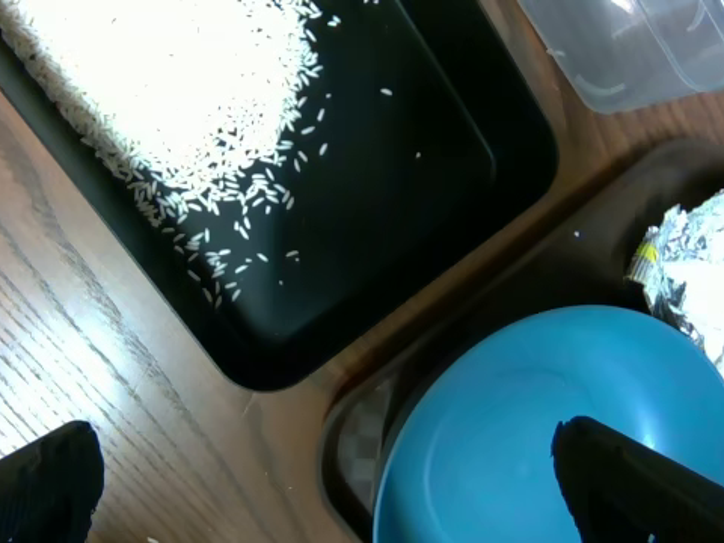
Prompt: Need depth of pixel (601,210) from the camera.
Response: 290 mm.

Prompt: Give me the difference in range between pixel (98,130) and pixel (576,512), the first being farther.
Response: 124 mm.

Prompt: Could you work out the distance between pixel (98,130) and pixel (383,394)?
Response: 192 mm.

Prompt: What is the distance between the camera and pixel (42,495)?
Response: 80 mm.

